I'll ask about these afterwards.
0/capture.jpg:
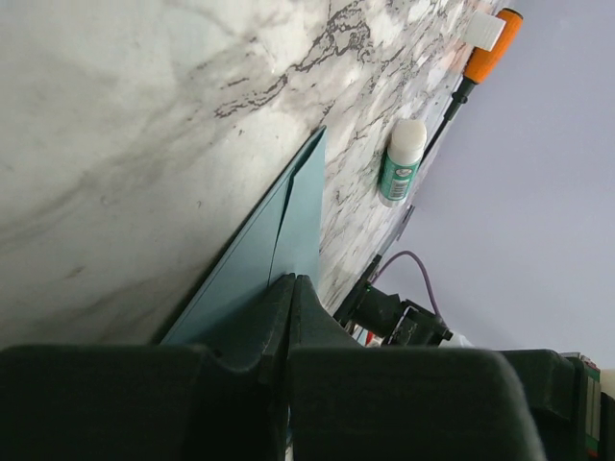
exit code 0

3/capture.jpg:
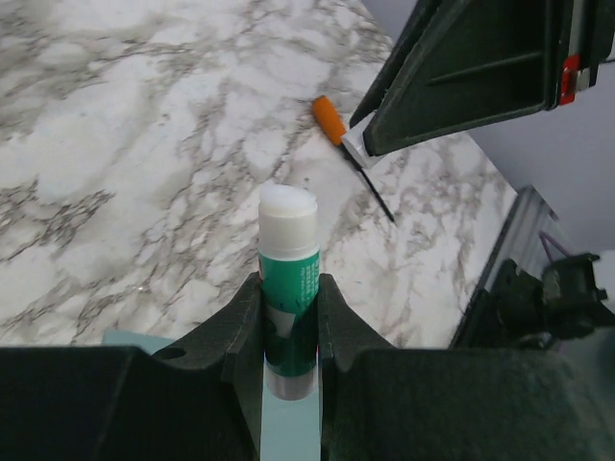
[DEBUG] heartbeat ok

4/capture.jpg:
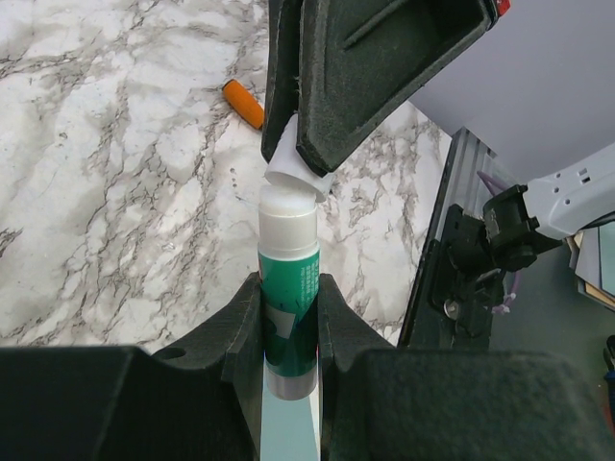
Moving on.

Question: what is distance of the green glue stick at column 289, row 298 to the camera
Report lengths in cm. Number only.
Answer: 11.5

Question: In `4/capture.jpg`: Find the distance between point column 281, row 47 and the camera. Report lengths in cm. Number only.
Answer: 11.9

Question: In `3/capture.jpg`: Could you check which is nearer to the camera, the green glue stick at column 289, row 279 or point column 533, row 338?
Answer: green glue stick at column 289, row 279

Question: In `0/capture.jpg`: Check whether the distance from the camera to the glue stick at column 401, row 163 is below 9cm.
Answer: No

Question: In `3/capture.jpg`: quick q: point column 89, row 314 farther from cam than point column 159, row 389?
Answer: Yes

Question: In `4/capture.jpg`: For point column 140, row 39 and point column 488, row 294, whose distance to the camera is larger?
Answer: point column 488, row 294

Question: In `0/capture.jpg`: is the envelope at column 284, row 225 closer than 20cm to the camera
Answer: Yes

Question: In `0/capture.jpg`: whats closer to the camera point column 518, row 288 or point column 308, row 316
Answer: point column 308, row 316

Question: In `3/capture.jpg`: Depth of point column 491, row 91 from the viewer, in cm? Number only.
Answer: 16.8

